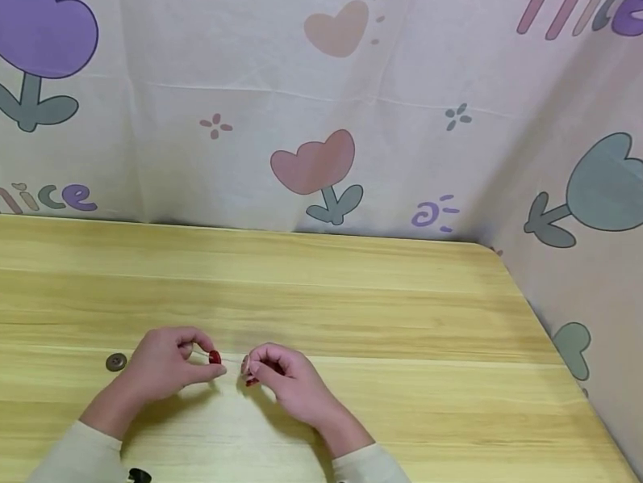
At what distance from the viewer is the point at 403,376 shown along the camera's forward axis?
1.864 ft

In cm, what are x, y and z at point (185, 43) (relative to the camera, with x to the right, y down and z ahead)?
(-17.0, -27.7, 44.8)

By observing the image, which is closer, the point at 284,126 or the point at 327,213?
the point at 284,126

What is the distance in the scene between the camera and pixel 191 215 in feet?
2.202

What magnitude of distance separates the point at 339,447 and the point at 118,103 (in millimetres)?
564

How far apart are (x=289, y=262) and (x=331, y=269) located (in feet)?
0.246

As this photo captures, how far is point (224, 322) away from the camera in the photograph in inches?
22.05

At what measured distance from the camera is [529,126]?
0.666 meters

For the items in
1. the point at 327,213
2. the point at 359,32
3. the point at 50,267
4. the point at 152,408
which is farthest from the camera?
the point at 327,213

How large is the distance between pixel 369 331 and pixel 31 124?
621 millimetres

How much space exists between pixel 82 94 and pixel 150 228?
0.272 metres

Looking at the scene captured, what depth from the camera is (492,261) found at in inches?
31.17

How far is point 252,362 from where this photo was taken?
18.49 inches

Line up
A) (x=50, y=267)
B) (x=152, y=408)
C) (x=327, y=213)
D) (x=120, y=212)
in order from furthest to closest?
(x=327, y=213) → (x=120, y=212) → (x=50, y=267) → (x=152, y=408)

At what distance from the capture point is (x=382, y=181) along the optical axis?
2.319 ft

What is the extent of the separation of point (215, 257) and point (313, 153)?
0.849ft

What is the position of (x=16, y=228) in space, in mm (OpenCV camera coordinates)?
(-536, -26, 583)

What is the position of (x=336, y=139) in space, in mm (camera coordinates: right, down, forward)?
(23, -182, 613)

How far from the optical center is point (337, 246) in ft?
2.392

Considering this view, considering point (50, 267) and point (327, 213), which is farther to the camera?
point (327, 213)

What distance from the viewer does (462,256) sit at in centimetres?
78.1

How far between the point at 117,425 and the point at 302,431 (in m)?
0.227

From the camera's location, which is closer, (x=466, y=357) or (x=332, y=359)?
(x=332, y=359)
